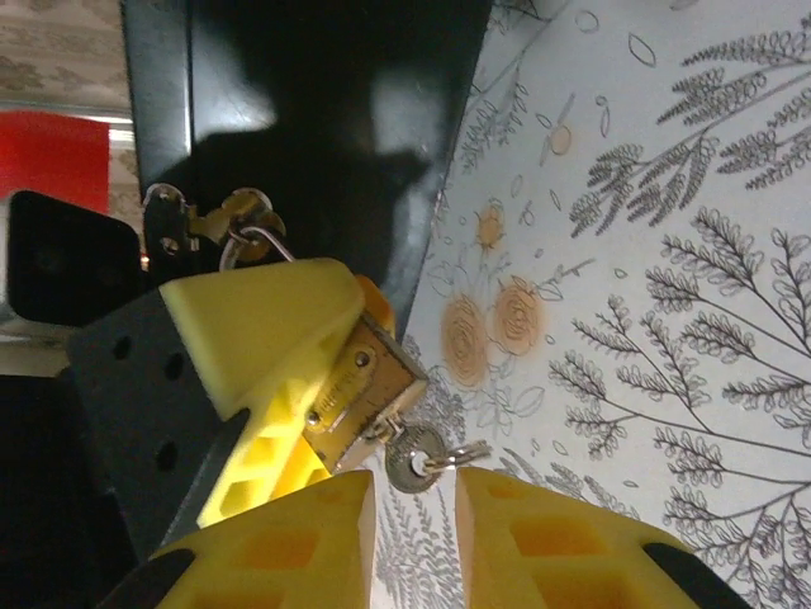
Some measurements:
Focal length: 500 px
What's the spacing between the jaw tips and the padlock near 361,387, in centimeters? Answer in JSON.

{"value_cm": 2.4}

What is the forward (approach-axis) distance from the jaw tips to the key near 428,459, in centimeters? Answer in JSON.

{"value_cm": 0.9}

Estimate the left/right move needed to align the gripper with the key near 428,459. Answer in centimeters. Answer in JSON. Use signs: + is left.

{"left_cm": -0.3}

